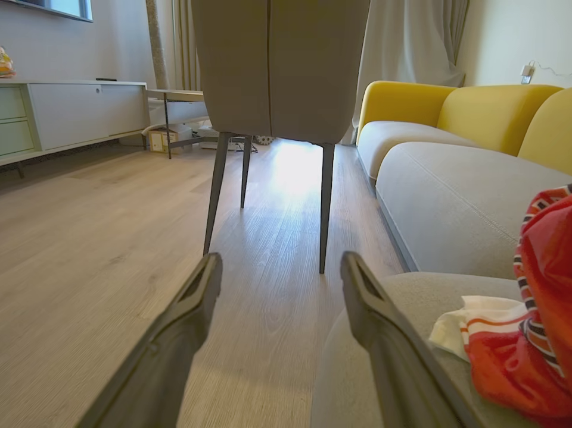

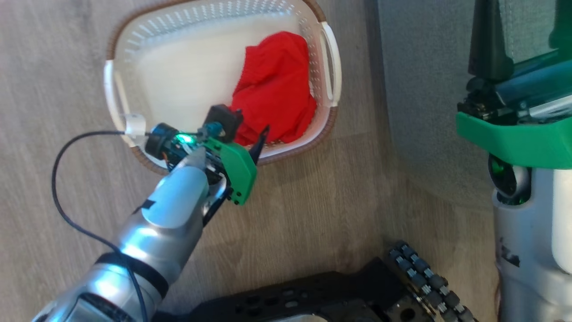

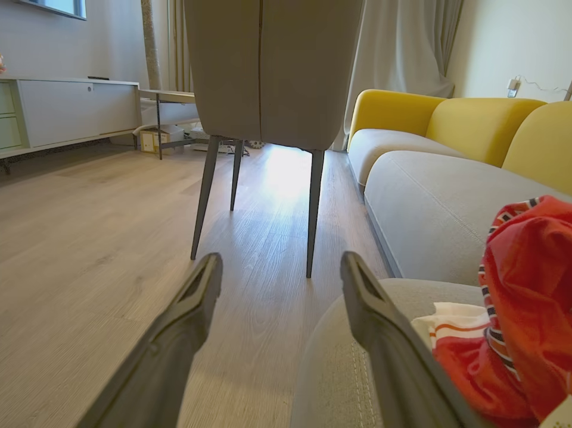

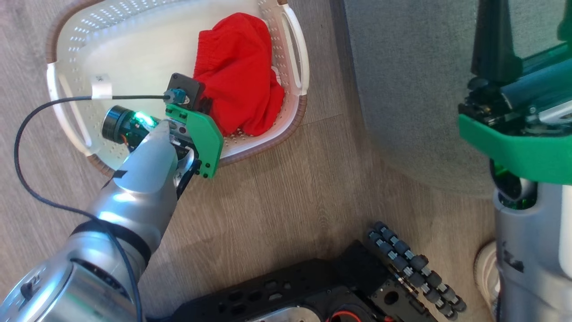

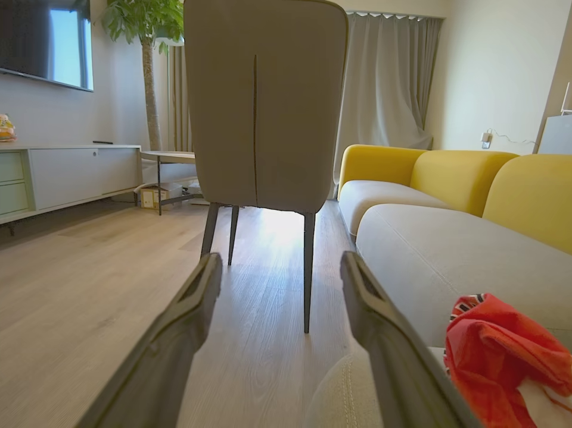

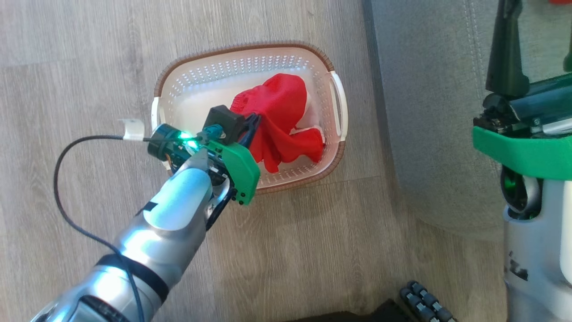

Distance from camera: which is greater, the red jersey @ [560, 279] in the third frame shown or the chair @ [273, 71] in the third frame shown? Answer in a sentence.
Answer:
The chair is deeper.
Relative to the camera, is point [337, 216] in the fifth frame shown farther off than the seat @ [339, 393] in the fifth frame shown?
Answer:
yep
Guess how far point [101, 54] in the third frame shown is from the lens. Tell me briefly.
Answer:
Roughly 2216 millimetres.
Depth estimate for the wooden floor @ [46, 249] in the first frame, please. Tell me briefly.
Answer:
Depth: 919 millimetres.
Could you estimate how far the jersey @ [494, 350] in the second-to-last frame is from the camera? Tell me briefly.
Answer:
Maybe 195 millimetres.
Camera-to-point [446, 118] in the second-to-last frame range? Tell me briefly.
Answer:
Roughly 2747 millimetres.
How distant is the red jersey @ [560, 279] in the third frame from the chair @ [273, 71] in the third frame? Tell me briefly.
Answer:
About 660 millimetres, straight-line.
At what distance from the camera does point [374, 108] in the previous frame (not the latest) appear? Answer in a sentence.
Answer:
Point [374, 108] in the previous frame (not the latest) sits about 3115 millimetres away.
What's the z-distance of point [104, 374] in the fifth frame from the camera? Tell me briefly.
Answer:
Depth: 709 millimetres.
